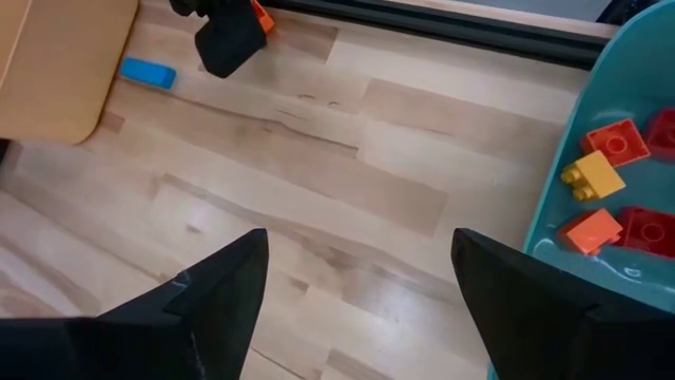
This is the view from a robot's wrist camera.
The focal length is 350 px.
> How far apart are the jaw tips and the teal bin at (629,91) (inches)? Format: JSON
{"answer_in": 10.8}
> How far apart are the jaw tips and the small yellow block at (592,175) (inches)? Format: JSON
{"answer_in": 9.2}
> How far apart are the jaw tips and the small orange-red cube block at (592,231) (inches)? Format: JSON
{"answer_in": 8.9}
